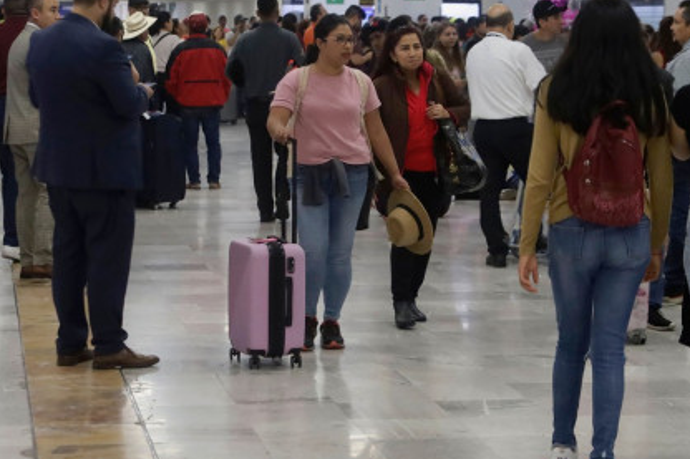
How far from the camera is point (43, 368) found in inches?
261

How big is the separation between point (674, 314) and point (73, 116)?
3.65m

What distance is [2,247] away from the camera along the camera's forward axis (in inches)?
403

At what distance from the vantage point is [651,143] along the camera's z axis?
15.3ft

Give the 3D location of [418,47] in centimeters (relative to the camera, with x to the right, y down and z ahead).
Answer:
(36, -89, 725)

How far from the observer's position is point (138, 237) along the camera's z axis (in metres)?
11.2

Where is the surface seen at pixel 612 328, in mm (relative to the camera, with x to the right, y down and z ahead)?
(841, 312, 4691)

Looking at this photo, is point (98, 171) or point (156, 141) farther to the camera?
point (156, 141)

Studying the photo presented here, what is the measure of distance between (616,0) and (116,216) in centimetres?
274

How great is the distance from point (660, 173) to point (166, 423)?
7.03 ft

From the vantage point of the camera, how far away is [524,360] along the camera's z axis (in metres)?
6.94

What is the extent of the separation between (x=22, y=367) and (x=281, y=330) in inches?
46.4

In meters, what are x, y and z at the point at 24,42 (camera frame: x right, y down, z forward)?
(-1.82, -1.06, 8.42)

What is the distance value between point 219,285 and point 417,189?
192 centimetres

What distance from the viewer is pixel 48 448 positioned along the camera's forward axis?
5.30 metres

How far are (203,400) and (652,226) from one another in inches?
84.3

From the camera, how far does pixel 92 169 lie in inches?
251

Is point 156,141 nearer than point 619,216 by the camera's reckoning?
No

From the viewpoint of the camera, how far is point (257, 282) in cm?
651

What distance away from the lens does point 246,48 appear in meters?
12.3

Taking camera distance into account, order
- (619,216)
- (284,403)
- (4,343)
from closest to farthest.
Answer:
(619,216) → (284,403) → (4,343)

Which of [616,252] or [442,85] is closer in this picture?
[616,252]

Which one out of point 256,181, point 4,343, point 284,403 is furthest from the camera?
point 256,181
